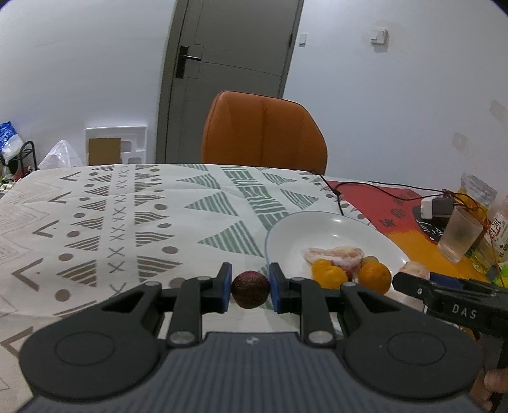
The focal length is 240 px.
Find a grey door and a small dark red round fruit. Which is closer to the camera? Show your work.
Grey door: at (232, 64), depth ≈ 139.4 cm
Small dark red round fruit: at (251, 288), depth ≈ 12.2 cm
Compare the depths: 12.2 < 139.4
Answer: small dark red round fruit
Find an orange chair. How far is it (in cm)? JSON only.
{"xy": [264, 133], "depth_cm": 79.2}
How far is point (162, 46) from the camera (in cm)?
116.7
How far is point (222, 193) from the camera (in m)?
0.391
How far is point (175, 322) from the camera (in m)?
0.066
